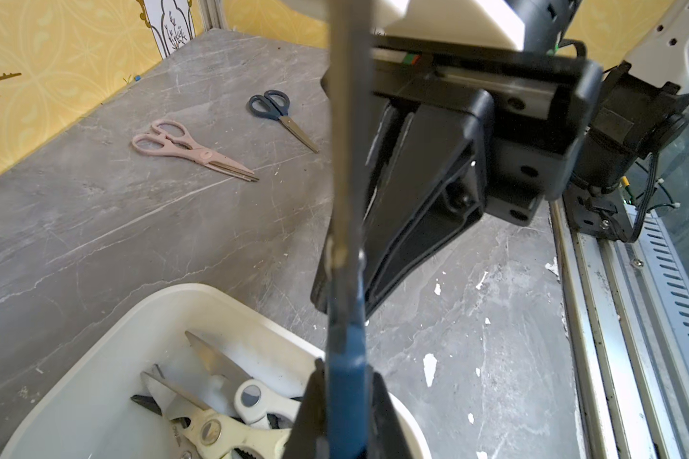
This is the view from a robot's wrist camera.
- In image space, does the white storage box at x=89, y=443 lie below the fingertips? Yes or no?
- Yes.
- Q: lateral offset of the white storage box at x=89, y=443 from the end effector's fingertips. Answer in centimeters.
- About 18.6 centimeters left, I think.
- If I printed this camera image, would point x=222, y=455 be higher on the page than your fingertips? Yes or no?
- No.
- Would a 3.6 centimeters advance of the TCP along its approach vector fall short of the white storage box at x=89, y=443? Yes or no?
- Yes
